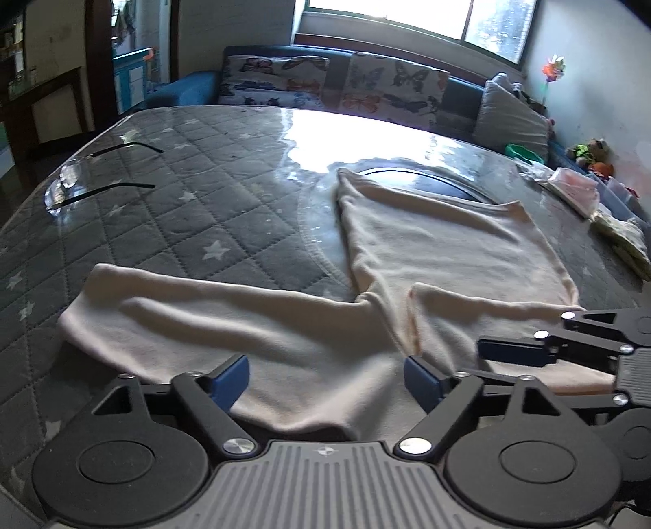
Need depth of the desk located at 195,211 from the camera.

The camera is 281 mm from the desk located at 195,211.

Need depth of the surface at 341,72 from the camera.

The camera is 1489 mm from the surface at 341,72.

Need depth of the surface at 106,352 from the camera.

The camera is 161 mm from the surface at 106,352.

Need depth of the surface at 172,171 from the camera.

The camera is 331 mm from the surface at 172,171.

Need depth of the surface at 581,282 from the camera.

The camera is 304 mm from the surface at 581,282.

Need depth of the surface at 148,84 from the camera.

The camera is 2479 mm from the surface at 148,84.

